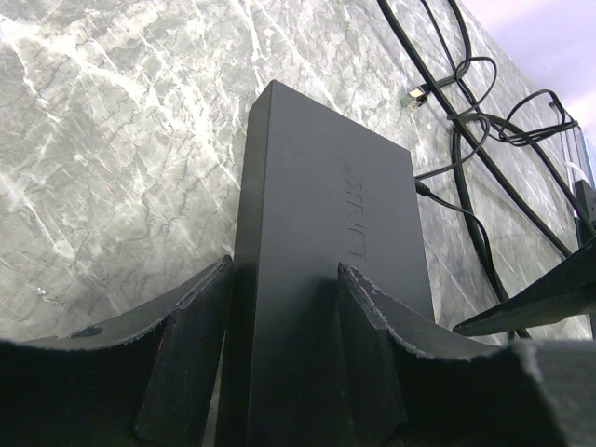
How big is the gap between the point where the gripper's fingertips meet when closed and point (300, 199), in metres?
0.031

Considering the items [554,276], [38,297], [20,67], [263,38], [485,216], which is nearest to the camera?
[38,297]

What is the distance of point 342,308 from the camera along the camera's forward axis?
5.24 inches

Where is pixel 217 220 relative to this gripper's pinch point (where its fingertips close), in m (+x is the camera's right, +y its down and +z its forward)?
(-0.029, -0.020, 0.012)

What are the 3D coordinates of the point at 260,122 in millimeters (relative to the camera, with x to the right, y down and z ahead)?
(-17, -49, 174)

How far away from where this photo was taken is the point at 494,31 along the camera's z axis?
54.6cm

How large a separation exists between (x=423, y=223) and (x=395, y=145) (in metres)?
0.063

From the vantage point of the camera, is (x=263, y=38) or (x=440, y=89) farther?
(x=440, y=89)

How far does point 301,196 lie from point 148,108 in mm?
79

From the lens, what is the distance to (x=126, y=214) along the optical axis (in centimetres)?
14.0

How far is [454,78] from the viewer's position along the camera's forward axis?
37.3cm

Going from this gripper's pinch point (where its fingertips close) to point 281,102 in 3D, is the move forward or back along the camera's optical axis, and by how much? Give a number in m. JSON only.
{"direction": "forward", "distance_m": 0.025}

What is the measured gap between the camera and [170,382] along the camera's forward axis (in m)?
0.084

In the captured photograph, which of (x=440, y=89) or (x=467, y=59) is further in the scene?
(x=467, y=59)

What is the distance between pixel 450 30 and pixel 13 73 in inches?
17.90

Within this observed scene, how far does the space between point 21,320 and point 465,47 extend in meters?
0.501

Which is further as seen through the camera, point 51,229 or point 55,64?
point 55,64

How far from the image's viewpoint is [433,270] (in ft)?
0.773

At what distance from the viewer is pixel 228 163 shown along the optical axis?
17.6 cm

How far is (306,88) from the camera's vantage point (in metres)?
0.233

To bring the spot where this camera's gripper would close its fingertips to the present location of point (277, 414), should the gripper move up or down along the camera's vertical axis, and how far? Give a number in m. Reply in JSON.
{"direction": "down", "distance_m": 0.044}

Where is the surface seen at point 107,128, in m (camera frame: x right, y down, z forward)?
(-0.078, -0.040, 0.149)

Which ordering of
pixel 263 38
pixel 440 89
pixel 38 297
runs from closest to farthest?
pixel 38 297 < pixel 263 38 < pixel 440 89

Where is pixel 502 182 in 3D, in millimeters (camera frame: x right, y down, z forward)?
(192, -40, 338)

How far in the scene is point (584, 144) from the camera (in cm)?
59.2

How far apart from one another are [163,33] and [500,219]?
297 mm

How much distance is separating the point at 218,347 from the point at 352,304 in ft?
0.177
